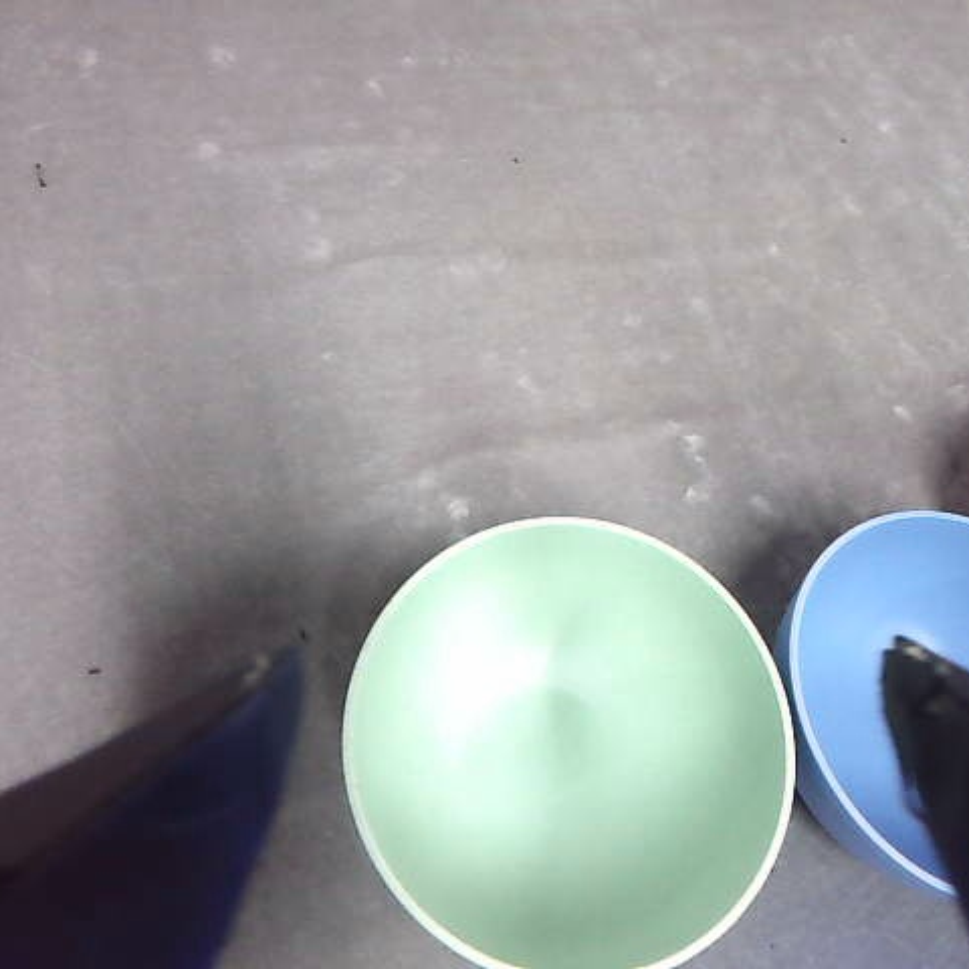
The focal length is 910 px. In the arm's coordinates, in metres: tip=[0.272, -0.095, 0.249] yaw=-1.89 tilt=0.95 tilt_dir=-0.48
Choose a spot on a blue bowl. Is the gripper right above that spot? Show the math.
Blue bowl: at (953, 584)
Where the gripper would land: (459, 892)
Error right in the picture ≈ 0.210 m
Error up in the picture ≈ 0.136 m
Picture right, in the arm's axes = (cos(yaw), sin(yaw)) = (cos(-1.89), sin(-1.89)) = (-0.314, -0.949)
Picture up, in the arm's axes = (-sin(yaw), cos(yaw)) = (0.949, -0.314)
Move = error right × picture right + error up × picture up = 0.210 × (-0.314, -0.949) + 0.136 × (0.949, -0.314) = (0.063, -0.242) m
Target = tip + move = (0.272, -0.095) + (0.063, -0.242) = (0.335, -0.337) m
Length of the move = √(0.063² + (-0.242)²) = 0.250 m
Lined up (within 0.02 m)? 0.250 ≥ 0.02, so no
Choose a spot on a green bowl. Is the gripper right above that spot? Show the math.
Green bowl: at (568, 747)
Where the gripper would land: (459, 892)
Error right in the picture ≈ 0.043 m
Error up in the picture ≈ 0.062 m
Picture right, in the arm's axes = (cos(yaw), sin(yaw)) = (cos(-1.89), sin(-1.89)) = (-0.314, -0.949)
Picture up, in the arm's axes = (-sin(yaw), cos(yaw)) = (0.949, -0.314)
Move = error right × picture right + error up × picture up = 0.043 × (-0.314, -0.949) + 0.062 × (0.949, -0.314) = (0.045, -0.060) m
Target = tip + move = (0.272, -0.095) + (0.045, -0.060) = (0.317, -0.155) m
Length of the move = √(0.045² + (-0.060)²) = 0.075 m
Lined up (within 0.02 m)? 0.075 ≥ 0.02, so no
